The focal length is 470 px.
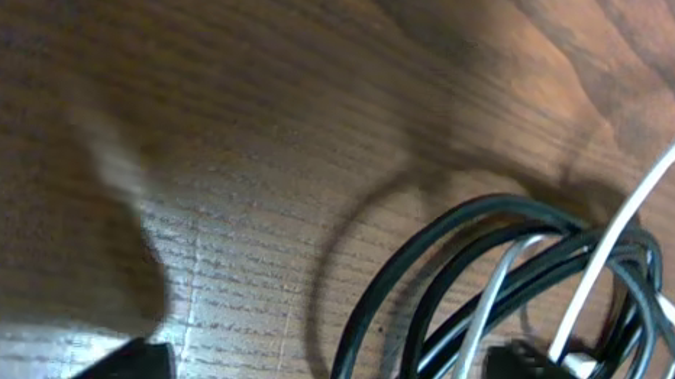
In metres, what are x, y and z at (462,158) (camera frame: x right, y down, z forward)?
(0.032, -0.008, 0.121)

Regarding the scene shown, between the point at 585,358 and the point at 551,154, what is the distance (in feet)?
0.29

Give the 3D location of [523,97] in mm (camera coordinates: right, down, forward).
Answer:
(48, -24, 123)

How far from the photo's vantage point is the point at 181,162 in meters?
0.09

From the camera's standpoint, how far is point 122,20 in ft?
0.26

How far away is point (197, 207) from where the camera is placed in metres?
0.10

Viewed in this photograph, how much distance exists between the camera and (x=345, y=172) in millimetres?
109

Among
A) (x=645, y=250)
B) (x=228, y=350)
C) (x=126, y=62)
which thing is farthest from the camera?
(x=645, y=250)

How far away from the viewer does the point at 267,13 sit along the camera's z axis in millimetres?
90

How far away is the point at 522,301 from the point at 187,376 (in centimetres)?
9.2

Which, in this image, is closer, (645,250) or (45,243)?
(45,243)

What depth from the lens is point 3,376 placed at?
9.2cm

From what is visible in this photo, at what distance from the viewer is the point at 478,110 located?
0.389 ft

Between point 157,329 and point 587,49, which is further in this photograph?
point 587,49

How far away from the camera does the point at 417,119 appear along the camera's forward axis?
0.11 meters

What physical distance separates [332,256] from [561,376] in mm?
56

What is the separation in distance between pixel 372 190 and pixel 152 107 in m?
0.05
